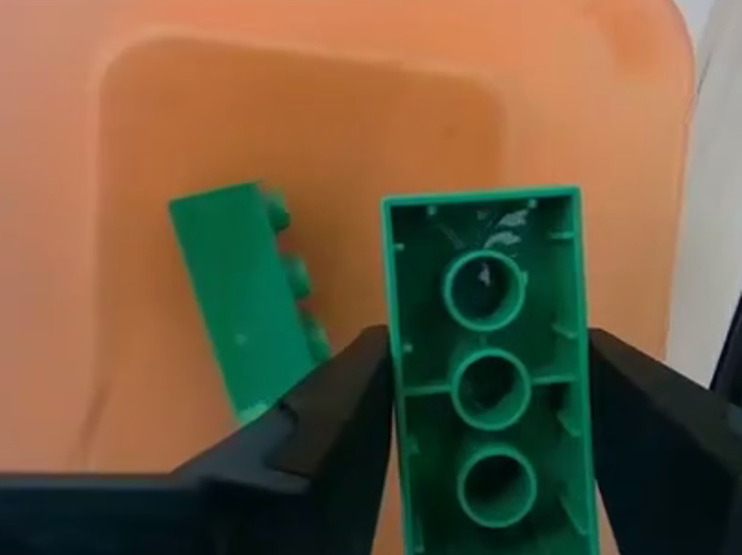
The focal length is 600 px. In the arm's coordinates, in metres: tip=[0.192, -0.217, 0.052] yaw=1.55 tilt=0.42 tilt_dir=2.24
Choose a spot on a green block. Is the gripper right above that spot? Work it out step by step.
Green block: at (489, 287)
Going straight down, the gripper lands at: (492, 359)
Gap right in the image ≈ -0.003 m
Gap up in the image ≈ 0.015 m
Image right, in the arm's axes = (cos(yaw), sin(yaw)) = (cos(1.55), sin(1.55)) = (0.021, 1.000)
Image up, in the arm's axes = (-sin(yaw), cos(yaw)) = (-1.000, 0.021)
Move = gap right × image right + gap up × image up = -0.003 × (0.021, 1.000) + 0.015 × (-1.000, 0.021) = (-0.015, -0.003) m
Target = tip + move = (0.192, -0.217) + (-0.015, -0.003) = (0.177, -0.220) m
Length of the move = √((-0.015)² + (-0.003)²) = 0.015 m
Lined up (within 0.02 m)? 0.015 < 0.02, so yes
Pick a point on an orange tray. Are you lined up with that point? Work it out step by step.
Orange tray: at (285, 121)
Going straight down, the gripper lands at: (492, 359)
Gap right in the image ≈ -0.030 m
Gap up in the image ≈ 0.050 m
Image right, in the arm's axes = (cos(yaw), sin(yaw)) = (cos(1.55), sin(1.55)) = (0.021, 1.000)
Image up, in the arm's axes = (-sin(yaw), cos(yaw)) = (-1.000, 0.021)
Move = gap right × image right + gap up × image up = -0.030 × (0.021, 1.000) + 0.050 × (-1.000, 0.021) = (-0.051, -0.029) m
Target = tip + move = (0.192, -0.217) + (-0.051, -0.029) = (0.141, -0.246) m
Length of the move = √((-0.051)² + (-0.029)²) = 0.059 m
Lined up (within 0.02 m)? 0.059 ≥ 0.02, so no
